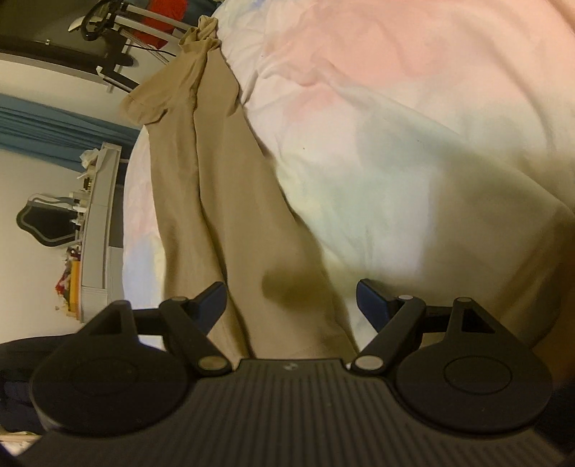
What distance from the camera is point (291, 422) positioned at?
4.2 cm

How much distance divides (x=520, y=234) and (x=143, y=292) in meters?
0.52

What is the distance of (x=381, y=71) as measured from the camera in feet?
0.49

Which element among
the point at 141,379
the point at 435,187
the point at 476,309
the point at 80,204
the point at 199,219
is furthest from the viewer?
the point at 80,204

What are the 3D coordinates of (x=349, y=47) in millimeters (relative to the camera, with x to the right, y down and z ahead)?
(44, -138, 171)

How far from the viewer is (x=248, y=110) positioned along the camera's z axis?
0.25m

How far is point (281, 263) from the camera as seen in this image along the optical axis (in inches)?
6.95

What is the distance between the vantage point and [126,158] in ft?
5.51

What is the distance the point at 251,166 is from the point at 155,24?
1.19 meters

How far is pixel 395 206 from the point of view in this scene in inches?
5.45

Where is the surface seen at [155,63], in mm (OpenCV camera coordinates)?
(-870, -1024, 1295)

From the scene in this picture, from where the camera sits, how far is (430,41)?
0.406 feet

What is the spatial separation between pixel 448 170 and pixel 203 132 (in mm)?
271

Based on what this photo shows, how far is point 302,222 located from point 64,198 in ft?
6.74

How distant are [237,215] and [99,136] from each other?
197.0cm

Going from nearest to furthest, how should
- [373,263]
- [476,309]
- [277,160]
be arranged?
[476,309] < [373,263] < [277,160]

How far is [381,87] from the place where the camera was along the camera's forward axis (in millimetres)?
148

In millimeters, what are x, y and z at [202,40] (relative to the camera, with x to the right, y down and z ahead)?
(-161, -329, 372)

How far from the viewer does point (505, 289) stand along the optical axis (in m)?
0.09

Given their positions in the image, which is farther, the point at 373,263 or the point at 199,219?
the point at 199,219

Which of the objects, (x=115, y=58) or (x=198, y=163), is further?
(x=115, y=58)

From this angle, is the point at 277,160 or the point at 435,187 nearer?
the point at 435,187

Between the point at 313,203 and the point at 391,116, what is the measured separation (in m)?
0.08
